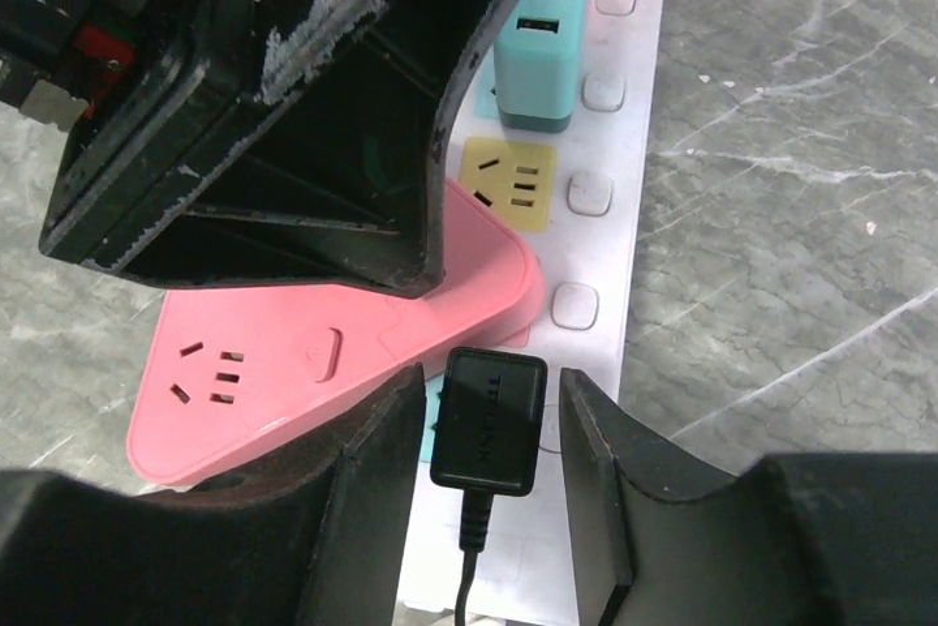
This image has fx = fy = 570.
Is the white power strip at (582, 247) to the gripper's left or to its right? Right.
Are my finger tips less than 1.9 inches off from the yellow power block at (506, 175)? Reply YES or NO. NO.
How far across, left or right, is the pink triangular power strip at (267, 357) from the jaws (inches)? Left 2.6 inches.
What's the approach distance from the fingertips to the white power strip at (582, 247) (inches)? 2.5 inches.
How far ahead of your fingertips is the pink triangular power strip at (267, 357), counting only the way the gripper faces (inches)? 0.6 inches.
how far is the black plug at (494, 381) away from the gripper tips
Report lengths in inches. 0.3 inches.
